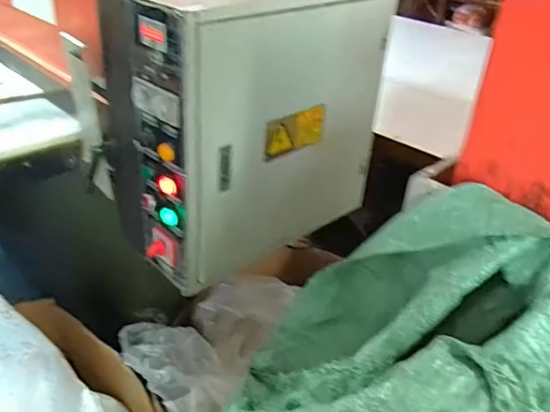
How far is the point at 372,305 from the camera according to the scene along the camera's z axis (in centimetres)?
70.2

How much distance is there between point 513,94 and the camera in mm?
513

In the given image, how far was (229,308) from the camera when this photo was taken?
3.920 ft

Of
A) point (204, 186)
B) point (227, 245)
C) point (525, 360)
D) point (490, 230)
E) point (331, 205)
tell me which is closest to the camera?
point (525, 360)

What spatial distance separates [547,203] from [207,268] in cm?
60.6

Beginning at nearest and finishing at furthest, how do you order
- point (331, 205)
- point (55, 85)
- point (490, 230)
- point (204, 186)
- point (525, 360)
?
1. point (525, 360)
2. point (490, 230)
3. point (204, 186)
4. point (331, 205)
5. point (55, 85)

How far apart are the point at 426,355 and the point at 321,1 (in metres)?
0.646

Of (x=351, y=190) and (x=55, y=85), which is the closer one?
(x=351, y=190)

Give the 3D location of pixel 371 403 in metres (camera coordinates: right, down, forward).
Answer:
(0.081, 0.165, 0.441)

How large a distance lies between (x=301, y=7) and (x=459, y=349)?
619mm

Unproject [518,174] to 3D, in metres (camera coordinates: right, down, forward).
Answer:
(0.245, -0.032, 0.532)

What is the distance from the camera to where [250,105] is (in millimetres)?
845

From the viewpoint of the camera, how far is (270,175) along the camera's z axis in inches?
37.23

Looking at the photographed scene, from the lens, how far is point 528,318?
0.456m

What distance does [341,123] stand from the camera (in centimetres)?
103.0

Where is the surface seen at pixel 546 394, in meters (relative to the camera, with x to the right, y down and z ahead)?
(0.219, 0.152, 0.429)

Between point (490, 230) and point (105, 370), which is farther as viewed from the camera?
point (105, 370)

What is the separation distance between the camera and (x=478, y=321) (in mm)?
514

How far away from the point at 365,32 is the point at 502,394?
714 mm

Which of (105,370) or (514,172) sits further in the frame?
(105,370)

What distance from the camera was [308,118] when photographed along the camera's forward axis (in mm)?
962

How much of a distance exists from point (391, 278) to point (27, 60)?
111.9cm

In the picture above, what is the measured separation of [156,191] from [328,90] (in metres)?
0.368
